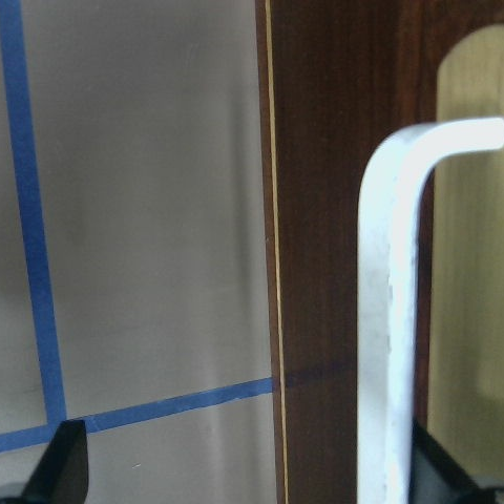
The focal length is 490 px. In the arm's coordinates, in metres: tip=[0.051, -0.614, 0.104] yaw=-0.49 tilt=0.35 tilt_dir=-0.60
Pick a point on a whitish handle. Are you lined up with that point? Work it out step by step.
Whitish handle: at (399, 167)
Where the gripper would land: (148, 333)
Offset right in the image ~ 0.028 m
Offset up in the image ~ 0.083 m
Image right, in the arm's axes = (cos(yaw), sin(yaw)) = (cos(-0.49), sin(-0.49)) = (0.882, -0.471)
Image up, in the arm's axes = (-sin(yaw), cos(yaw)) = (0.471, 0.882)
Move = offset right * image right + offset up * image up = 0.028 * (0.882, -0.471) + 0.083 * (0.471, 0.882) = (0.064, 0.060) m
Target = tip + move = (0.051, -0.614) + (0.064, 0.060) = (0.115, -0.554) m
Length of the move = sqrt(0.064**2 + 0.060**2) = 0.088 m
Lined up (within 0.02 m)? 0.088 >= 0.02, so no
